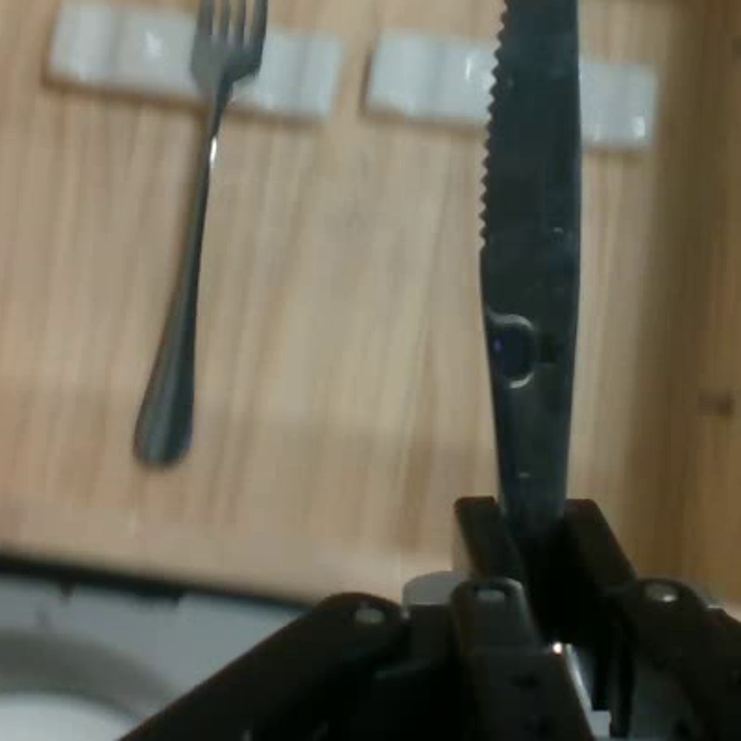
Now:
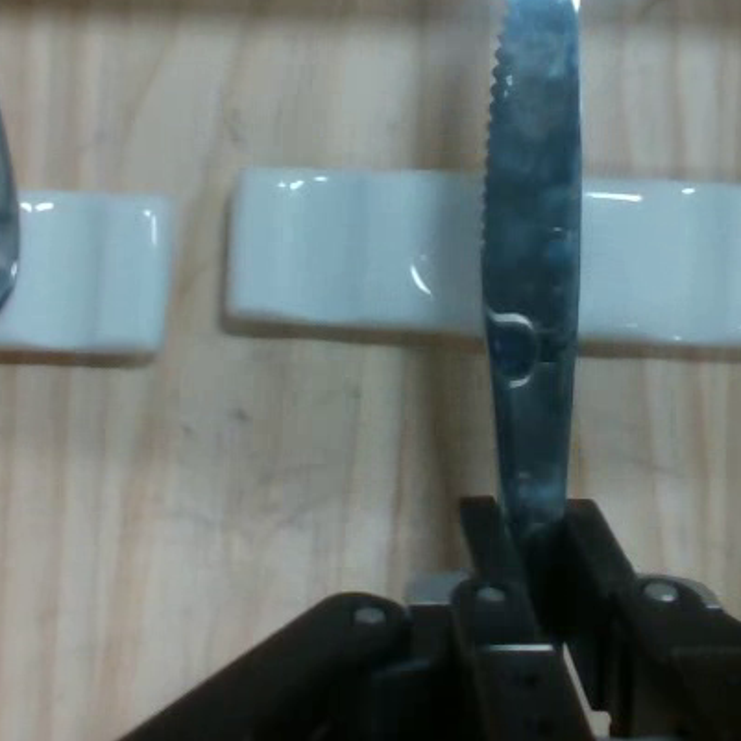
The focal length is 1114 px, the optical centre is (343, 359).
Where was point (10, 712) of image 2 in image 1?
[225, 299]
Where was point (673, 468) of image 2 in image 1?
[590, 211]
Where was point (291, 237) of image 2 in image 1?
[402, 67]
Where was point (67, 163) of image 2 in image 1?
[286, 23]
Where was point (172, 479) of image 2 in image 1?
[324, 189]
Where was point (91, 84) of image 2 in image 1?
out of view
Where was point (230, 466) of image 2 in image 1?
[355, 186]
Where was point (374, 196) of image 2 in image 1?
[448, 52]
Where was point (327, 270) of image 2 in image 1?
[420, 86]
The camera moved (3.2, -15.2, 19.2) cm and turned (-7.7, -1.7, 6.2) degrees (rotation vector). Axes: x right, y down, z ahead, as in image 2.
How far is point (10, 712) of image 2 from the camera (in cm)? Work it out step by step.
Same point in image 1: (225, 299)
Lens distortion: small
Without the rotation = (225, 299) rotated by (7.7, 1.7, -6.2) degrees = (243, 159)
Parallax in y = 159 − 712 = -553 px
Pixels from centre = 159 − 359 = -200 px
Depth = (focal length × move down − pixels from centre × move ahead) ÷ parallax = (1114 × (-15.2) − (-200) × 19.2) ÷ (-553) = (-16932.8 − (-3840)) ÷ (-553) = -13092.8 ÷ (-553) = 23.7 cm
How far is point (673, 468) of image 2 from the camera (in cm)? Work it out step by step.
Same point in image 1: (590, 211)
Lens distortion: small
Without the rotation = (590, 211) rotated by (7.7, 1.7, -6.2) degrees = (606, 25)
Parallax in y = 25 − 468 = -443 px
Pixels from centre = 25 − 359 = -334 px
Depth = (focal length × move down − pixels from centre × move ahead) ÷ parallax = (1114 × (-15.2) − (-334) × 19.2) ÷ (-443) = (-16932.8 − (-6412.8)) ÷ (-443) = -10520 ÷ (-443) = 23.7 cm
